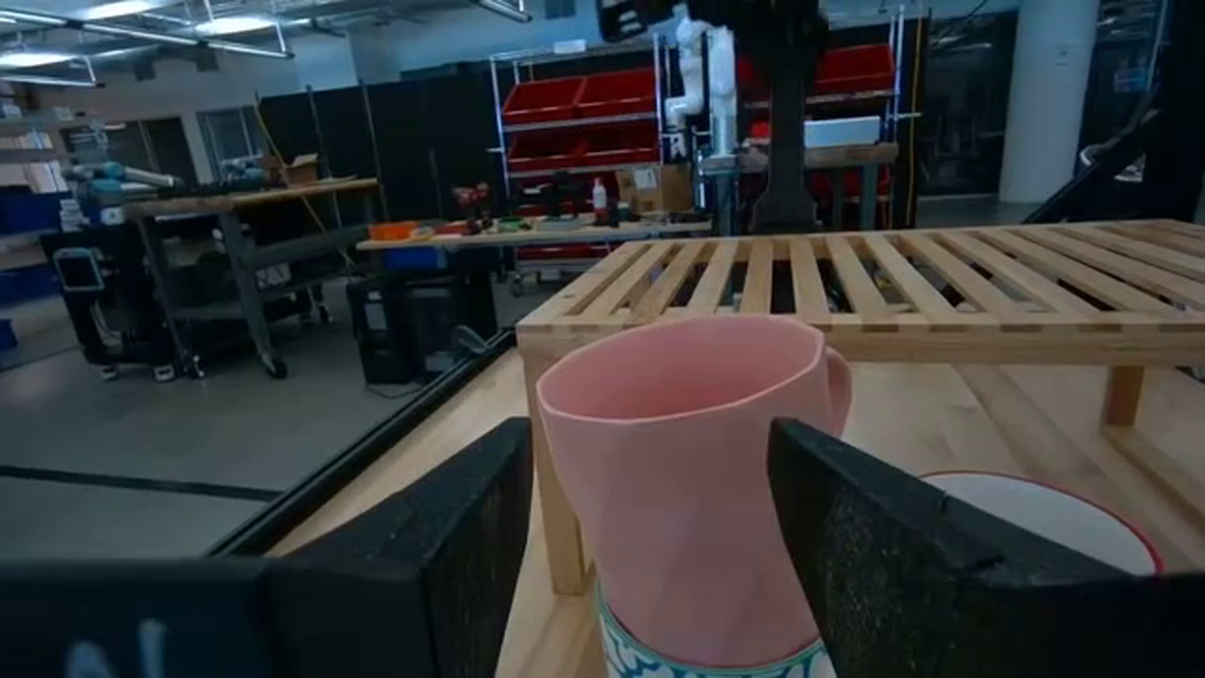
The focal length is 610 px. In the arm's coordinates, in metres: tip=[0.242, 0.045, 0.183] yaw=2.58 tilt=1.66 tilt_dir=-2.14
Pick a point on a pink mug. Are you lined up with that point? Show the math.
Pink mug: pixel (663, 398)
Where the gripper would land, going straight down: below the image
Offset right in the image ≈ 0.008 m
Offset up in the image ≈ 0.102 m
Image right, in the arm's axes = (cos(yaw), sin(yaw)) = (cos(2.58), sin(2.58)) = (-0.846, 0.533)
Image up, in the arm's axes = (-sin(yaw), cos(yaw)) = (-0.533, -0.846)
Move = offset right · image right + offset up · image up = 0.008 · (-0.846, 0.533) + 0.102 · (-0.533, -0.846) = (-0.061, -0.082) m
Target = tip + move = (0.242, 0.045) + (-0.061, -0.082) = (0.181, -0.037) m
Distance to move = √((-0.061)² + (-0.082)²) = 0.102 m
Lined up (within 0.02 m)? 0.102 ≥ 0.02, so no
